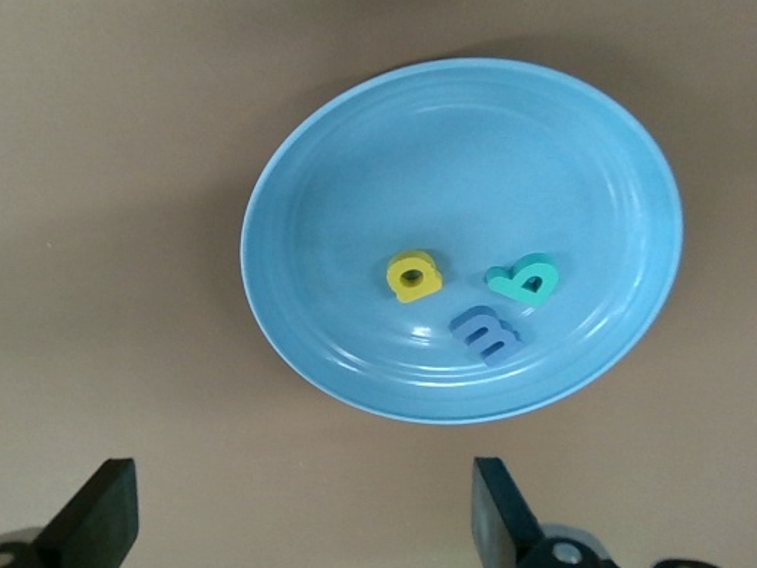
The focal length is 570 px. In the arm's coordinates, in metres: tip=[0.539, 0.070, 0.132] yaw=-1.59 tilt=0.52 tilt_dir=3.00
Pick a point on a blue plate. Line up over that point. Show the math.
Blue plate: at (482, 164)
Where the gripper would land: (338, 228)
Offset right in the image ≈ 0.065 m
Offset up in the image ≈ 0.034 m
Image right, in the arm's axes = (cos(yaw), sin(yaw)) = (cos(-1.59), sin(-1.59)) = (-0.019, -1.000)
Image up, in the arm's axes = (-sin(yaw), cos(yaw)) = (1.000, -0.019)
Move = offset right × image right + offset up × image up = 0.065 × (-0.019, -1.000) + 0.034 × (1.000, -0.019) = (0.033, -0.066) m
Target = tip + move = (0.539, 0.070) + (0.033, -0.066) = (0.572, 0.004) m
Length of the move = √(0.033² + (-0.066)²) = 0.074 m
Lined up before moving (within 0.02 m)? 0.074 ≥ 0.02, so no
